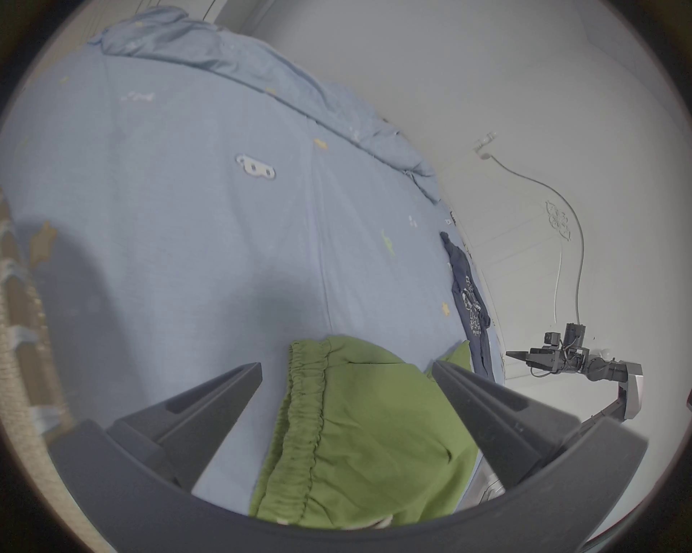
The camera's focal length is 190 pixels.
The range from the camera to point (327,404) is 0.12 m.
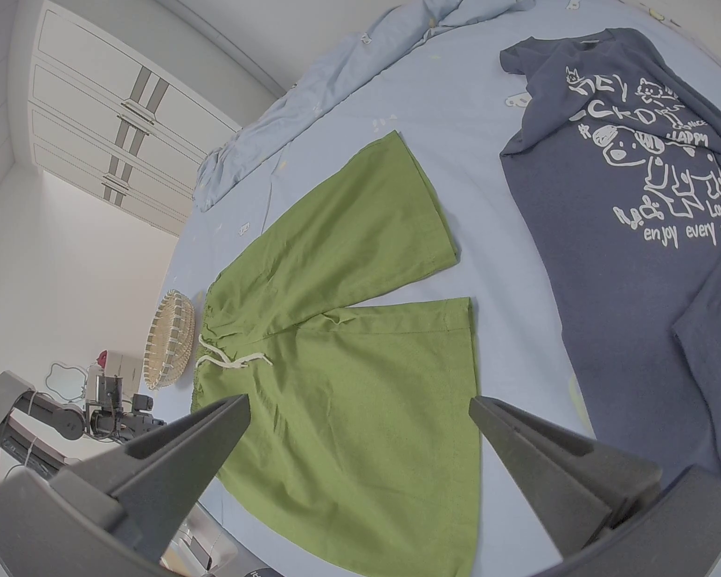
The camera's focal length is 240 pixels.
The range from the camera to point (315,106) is 0.54 m.
